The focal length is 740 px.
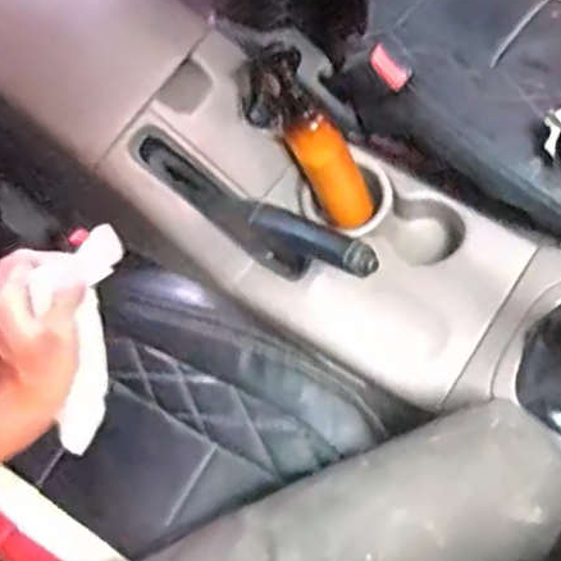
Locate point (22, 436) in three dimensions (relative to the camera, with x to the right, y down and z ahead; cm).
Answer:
(-17.9, 11.0, 56.6)

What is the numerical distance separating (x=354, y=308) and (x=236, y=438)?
0.17 m

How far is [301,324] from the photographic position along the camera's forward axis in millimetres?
725

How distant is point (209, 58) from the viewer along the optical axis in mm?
694

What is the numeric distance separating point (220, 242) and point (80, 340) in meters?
0.18

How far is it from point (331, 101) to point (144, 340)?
0.33 meters

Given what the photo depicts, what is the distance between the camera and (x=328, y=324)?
28.25 inches

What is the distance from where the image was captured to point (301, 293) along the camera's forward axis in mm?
723

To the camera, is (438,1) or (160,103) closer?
(160,103)

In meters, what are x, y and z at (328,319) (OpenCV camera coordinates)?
(0.049, 0.037, 0.717)

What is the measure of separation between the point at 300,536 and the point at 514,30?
53.5 cm

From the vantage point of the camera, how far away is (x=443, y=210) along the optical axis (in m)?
0.79

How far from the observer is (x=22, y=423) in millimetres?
565

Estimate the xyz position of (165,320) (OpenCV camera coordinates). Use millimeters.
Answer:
(-95, 34, 666)

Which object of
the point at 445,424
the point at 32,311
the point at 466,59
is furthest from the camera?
the point at 466,59

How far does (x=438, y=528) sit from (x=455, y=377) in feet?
0.65

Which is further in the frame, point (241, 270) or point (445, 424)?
point (241, 270)

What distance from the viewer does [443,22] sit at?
2.496 ft

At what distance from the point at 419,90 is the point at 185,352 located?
13.19 inches

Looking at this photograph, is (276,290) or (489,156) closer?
(489,156)

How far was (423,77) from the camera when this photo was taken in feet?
2.37

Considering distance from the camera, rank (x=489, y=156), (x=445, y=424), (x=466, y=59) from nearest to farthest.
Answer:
(x=445, y=424)
(x=489, y=156)
(x=466, y=59)

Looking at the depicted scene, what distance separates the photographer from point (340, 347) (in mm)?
714
